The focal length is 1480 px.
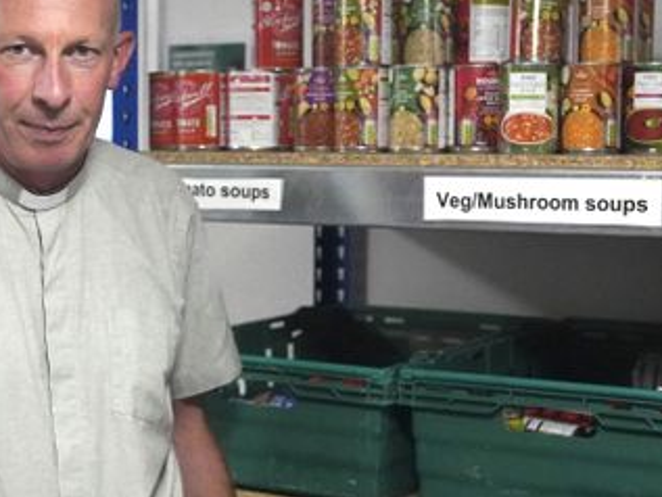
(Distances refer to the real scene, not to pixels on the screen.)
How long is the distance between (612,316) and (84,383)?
104 cm

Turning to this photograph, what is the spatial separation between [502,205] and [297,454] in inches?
18.6

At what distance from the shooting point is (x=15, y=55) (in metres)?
1.65

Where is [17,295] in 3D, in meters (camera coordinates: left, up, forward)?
(0.36, -0.05, 1.69)

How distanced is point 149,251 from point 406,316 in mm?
691

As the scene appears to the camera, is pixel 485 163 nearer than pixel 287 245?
Yes

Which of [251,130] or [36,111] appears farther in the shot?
[251,130]

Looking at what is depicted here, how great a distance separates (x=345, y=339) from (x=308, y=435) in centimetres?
47

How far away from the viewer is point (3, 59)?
1651mm

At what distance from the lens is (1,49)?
165 centimetres

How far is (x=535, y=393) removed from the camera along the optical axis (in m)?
1.81

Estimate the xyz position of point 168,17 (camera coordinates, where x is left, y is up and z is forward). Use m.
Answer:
(0.32, 0.45, 2.87)

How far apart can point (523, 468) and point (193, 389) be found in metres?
0.43

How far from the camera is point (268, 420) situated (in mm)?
2003

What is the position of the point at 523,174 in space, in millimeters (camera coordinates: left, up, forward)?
(-227, 87, 1754)

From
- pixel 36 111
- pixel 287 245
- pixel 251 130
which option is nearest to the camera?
pixel 36 111

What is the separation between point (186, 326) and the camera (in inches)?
74.1

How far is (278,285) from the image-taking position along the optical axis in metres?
2.78

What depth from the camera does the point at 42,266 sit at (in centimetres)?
171

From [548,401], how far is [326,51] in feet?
1.89

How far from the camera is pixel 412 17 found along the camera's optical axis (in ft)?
6.42

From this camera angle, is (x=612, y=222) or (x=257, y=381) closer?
(x=612, y=222)

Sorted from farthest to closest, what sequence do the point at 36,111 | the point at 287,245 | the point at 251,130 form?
the point at 287,245
the point at 251,130
the point at 36,111
